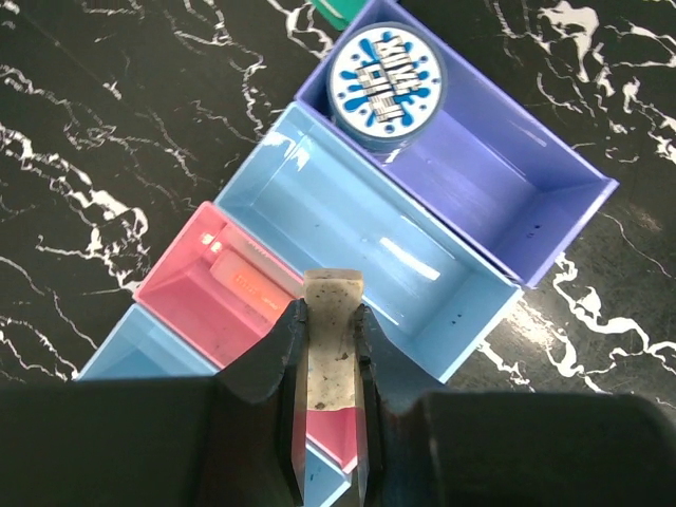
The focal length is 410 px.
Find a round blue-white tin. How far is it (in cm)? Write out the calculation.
Pixel: (386, 83)
Endpoints: (341, 129), (428, 42)
Apparent size = √((428 − 341)² + (129 − 42)²) = 123 px
Actual size ≈ 6.5 cm
Depth = focal length × actual size / apparent size = 410 × 6.5 / 123 = 21.7 cm
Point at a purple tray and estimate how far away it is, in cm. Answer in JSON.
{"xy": [501, 180], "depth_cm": 29.2}
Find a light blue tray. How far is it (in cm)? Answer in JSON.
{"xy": [303, 194], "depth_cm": 29.8}
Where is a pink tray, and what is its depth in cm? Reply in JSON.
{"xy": [217, 287], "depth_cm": 31.0}
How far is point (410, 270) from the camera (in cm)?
30.2
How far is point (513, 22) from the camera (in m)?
0.284
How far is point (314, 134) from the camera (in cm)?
27.0
